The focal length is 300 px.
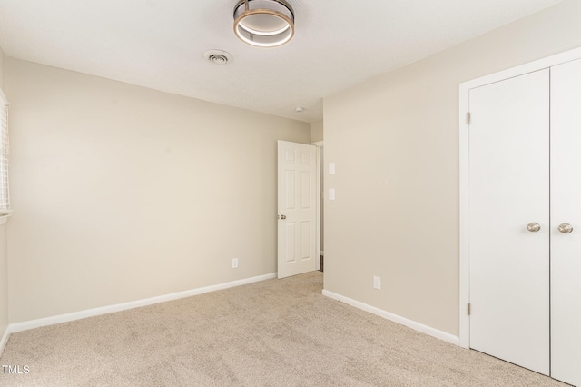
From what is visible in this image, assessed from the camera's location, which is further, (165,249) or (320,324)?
(165,249)

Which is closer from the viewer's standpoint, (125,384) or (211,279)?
(125,384)

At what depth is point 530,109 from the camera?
201cm

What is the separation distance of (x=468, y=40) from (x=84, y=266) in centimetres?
396

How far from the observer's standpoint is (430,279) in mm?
2557

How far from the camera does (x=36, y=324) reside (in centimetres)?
271

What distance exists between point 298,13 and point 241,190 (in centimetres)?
250

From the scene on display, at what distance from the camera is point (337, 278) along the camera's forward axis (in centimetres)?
345

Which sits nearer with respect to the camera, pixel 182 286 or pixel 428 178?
pixel 428 178

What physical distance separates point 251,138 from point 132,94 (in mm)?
1520

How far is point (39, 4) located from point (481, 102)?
3.08 m

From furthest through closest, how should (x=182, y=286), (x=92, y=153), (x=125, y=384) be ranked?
(x=182, y=286)
(x=92, y=153)
(x=125, y=384)

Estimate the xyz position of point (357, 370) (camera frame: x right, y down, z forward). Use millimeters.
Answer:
(455, 1203, 2041)

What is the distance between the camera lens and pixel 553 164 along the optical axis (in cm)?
192

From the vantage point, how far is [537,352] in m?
1.99

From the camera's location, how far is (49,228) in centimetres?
278

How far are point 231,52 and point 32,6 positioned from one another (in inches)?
51.0

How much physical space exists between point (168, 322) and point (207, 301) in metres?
0.61

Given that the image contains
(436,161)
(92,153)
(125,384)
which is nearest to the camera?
(125,384)

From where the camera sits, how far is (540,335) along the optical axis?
1978mm

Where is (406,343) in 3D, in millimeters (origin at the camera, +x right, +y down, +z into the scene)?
(925, 1201, 2395)

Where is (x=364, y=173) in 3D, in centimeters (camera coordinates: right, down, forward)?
(77, -21, 313)

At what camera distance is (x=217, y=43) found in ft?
7.73
